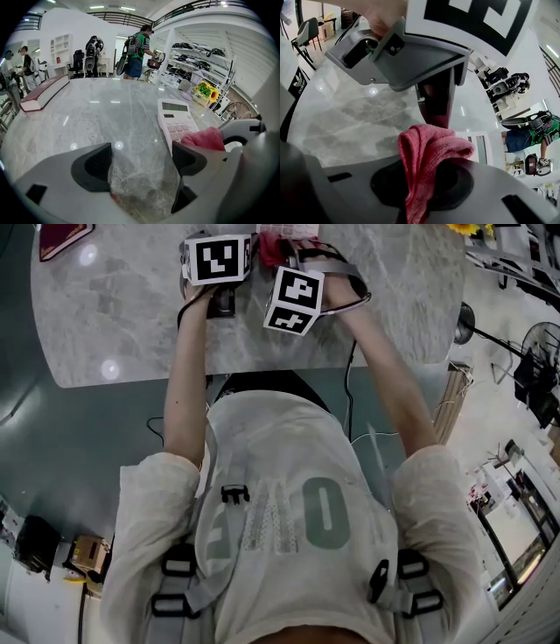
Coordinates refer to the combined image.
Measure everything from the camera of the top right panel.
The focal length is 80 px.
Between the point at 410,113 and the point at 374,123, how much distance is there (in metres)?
0.06

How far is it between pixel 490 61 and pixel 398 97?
3.90 metres

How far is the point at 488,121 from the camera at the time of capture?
0.25m

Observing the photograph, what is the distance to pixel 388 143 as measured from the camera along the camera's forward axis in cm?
10.9

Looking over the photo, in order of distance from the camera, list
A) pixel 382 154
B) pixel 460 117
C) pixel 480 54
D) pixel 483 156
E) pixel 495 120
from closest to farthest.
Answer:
pixel 382 154 < pixel 483 156 < pixel 460 117 < pixel 495 120 < pixel 480 54

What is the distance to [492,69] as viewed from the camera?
6.556ft

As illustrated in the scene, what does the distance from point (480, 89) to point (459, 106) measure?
0.863ft

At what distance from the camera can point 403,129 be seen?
12.6 cm

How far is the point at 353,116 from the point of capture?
0.345 feet

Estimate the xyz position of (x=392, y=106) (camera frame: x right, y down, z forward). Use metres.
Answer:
(-0.049, -0.010, 0.136)

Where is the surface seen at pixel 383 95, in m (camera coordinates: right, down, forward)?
(-0.067, -0.030, 0.138)

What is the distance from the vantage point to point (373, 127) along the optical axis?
110 millimetres

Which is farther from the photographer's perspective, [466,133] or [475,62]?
[475,62]

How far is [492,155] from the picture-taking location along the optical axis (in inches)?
7.44

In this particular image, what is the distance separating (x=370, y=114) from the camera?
11.7 centimetres

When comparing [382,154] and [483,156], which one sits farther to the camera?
[483,156]

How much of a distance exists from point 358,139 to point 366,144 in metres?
0.01
